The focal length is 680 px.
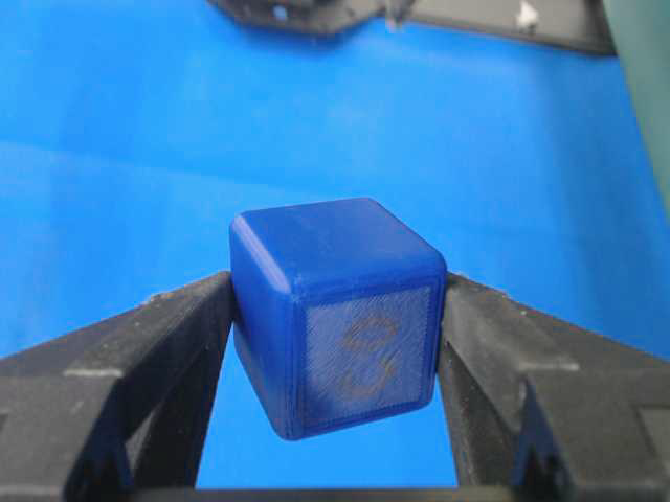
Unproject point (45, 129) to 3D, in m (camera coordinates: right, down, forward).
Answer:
(-0.222, -0.101, 0.526)

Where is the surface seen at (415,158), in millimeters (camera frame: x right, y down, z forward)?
(73, -88, 592)

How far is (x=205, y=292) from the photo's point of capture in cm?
13.5

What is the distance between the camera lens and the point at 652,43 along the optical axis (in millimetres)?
686

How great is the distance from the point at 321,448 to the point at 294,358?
1.041 ft

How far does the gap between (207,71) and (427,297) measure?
0.51 meters

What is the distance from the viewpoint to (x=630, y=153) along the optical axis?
0.65m

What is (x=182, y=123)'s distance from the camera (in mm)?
559

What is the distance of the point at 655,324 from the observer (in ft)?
1.79

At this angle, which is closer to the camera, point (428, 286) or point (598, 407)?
point (598, 407)

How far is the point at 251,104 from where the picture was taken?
58.8cm

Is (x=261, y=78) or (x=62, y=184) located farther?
(x=261, y=78)

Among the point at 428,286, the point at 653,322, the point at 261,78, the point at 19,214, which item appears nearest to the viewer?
the point at 428,286

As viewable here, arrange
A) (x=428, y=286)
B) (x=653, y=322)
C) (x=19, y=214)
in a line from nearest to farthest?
(x=428, y=286) < (x=19, y=214) < (x=653, y=322)

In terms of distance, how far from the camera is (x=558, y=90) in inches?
26.69

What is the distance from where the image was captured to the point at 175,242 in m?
0.50

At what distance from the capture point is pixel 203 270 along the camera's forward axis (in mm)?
488

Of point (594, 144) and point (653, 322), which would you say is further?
point (594, 144)

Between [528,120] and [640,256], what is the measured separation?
0.537 feet

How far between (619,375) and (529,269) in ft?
1.57

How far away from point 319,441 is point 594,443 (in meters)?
0.38

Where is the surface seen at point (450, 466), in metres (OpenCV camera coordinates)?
(0.078, 0.137, 0.448)

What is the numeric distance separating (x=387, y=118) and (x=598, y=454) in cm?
55.4
